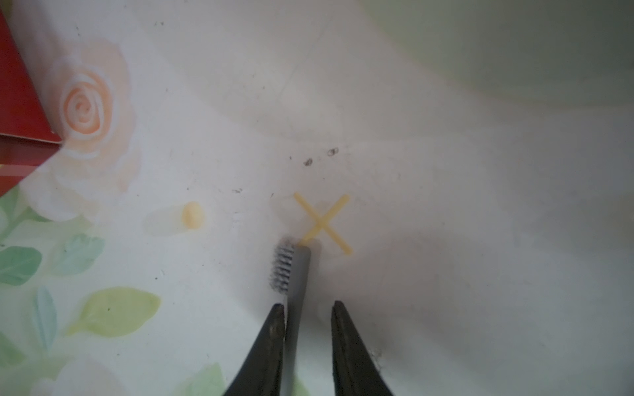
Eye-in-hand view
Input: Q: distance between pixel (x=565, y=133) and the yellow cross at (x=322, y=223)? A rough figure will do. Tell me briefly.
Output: Looks like 9cm.
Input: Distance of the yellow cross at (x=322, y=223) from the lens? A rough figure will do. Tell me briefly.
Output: 10cm.
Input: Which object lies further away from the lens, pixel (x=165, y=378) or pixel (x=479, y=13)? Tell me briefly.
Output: Pixel (x=165, y=378) is farther.
